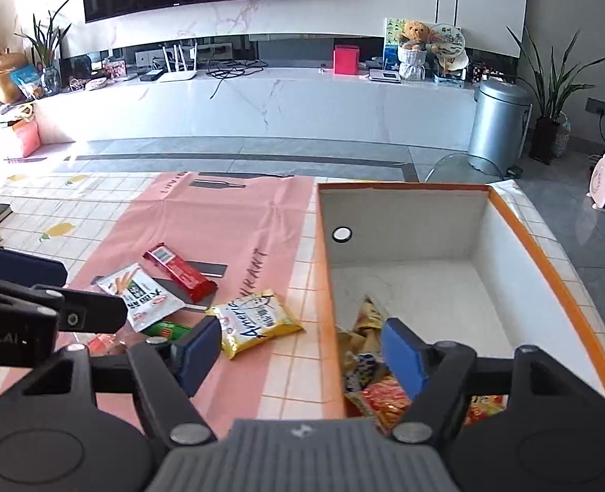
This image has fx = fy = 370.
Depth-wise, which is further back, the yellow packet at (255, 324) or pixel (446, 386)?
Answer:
the yellow packet at (255, 324)
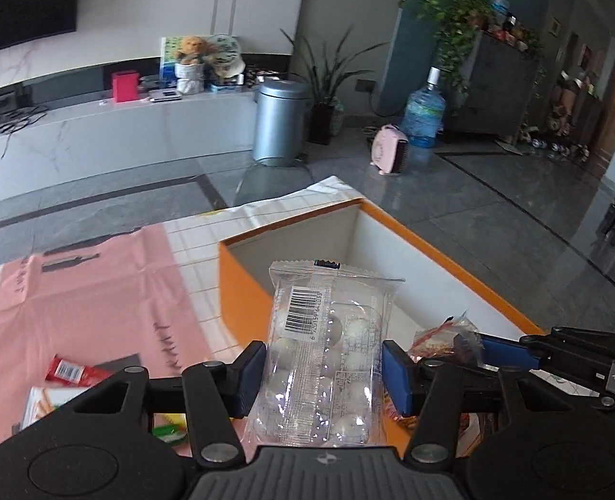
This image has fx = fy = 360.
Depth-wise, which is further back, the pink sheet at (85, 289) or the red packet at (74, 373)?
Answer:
the pink sheet
